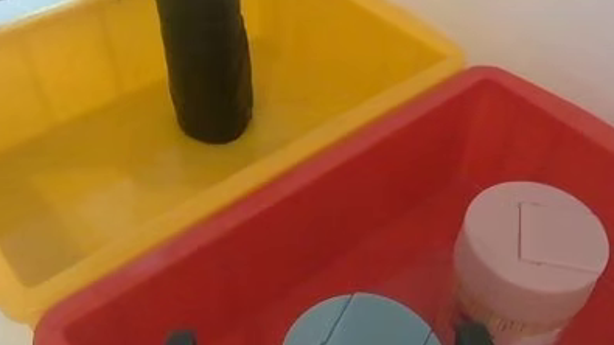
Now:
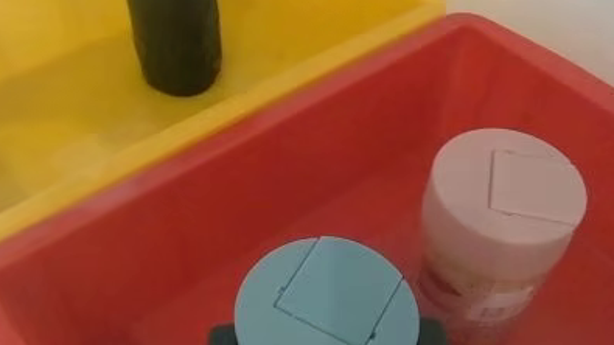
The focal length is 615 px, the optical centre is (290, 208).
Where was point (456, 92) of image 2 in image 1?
[478, 138]
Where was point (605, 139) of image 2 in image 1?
out of view
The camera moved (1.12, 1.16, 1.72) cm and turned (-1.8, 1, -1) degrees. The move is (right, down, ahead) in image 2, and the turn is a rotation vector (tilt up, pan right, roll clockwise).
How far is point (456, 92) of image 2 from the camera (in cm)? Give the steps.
In image 1: (478, 138)
Lens distortion: small
Corrected for the turn = (478, 138) rotated by (1.8, -1, 1) degrees = (468, 122)
Shift in y = 122 − 92 = 30 px
Pixels from centre = 122 − 208 = -86 px
Depth = (focal length × move down − pixels from centre × move ahead) ÷ shift = (615 × 1.16 − (-86) × 1.72) ÷ 30 = (713.4 − (-147.92)) ÷ 30 = 861.32 ÷ 30 = 28.7 cm
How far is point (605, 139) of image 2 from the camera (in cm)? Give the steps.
In image 1: out of view, so can't triangulate
Depth by eye ≈ 23.0 cm
